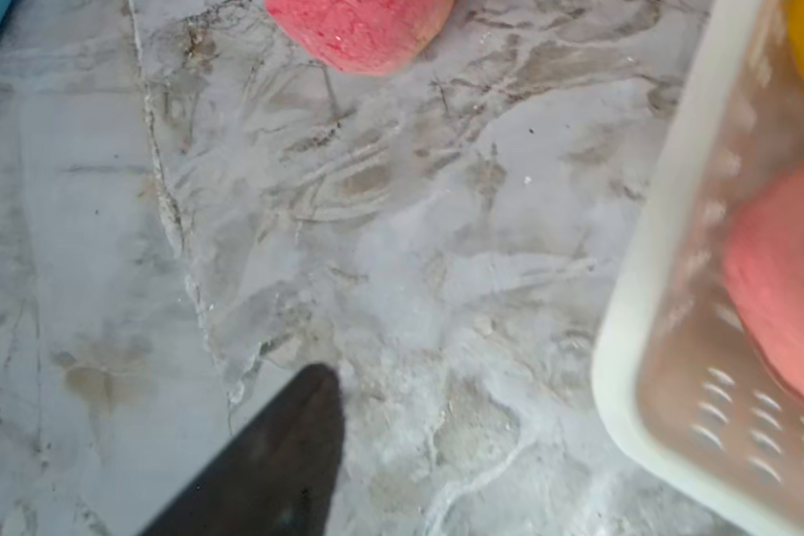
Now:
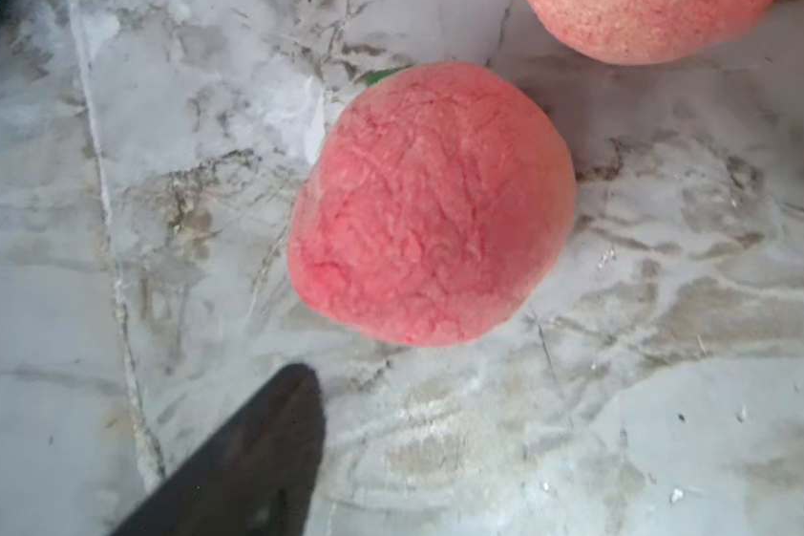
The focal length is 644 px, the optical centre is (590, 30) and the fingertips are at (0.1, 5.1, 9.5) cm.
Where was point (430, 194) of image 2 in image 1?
out of view
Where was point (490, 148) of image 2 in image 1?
out of view
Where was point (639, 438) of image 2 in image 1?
[504, 147]
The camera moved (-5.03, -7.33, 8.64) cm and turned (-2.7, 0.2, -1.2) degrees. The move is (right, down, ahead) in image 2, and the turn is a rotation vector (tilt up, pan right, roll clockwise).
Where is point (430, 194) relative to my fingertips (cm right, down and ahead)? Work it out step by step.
In image 1: out of view, so can't triangulate
Depth by eye: about 13.5 cm
Right of the camera: about -3.4 cm
Down from the camera: about 3.2 cm
From the fingertips = (right, down, depth) - fingertips = (-3.4, 3.2, 13.5) - (0.1, 5.1, 9.5) = (-3.5, -1.9, 4.0) cm
Between the fingers? no
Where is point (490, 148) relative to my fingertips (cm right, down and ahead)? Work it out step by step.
In image 1: out of view, so can't triangulate
Depth by eye: about 14.4 cm
Right of the camera = (x - centre x) * depth / focal length = (490 - 590) * 14.4 / 644 = -2.2 cm
Down from the camera = (y - centre y) * depth / focal length = (148 - 30) * 14.4 / 644 = 2.6 cm
From the fingertips = (right, down, depth) - fingertips = (-2.2, 2.6, 14.4) - (0.1, 5.1, 9.5) = (-2.3, -2.5, 4.9) cm
Between the fingers? no
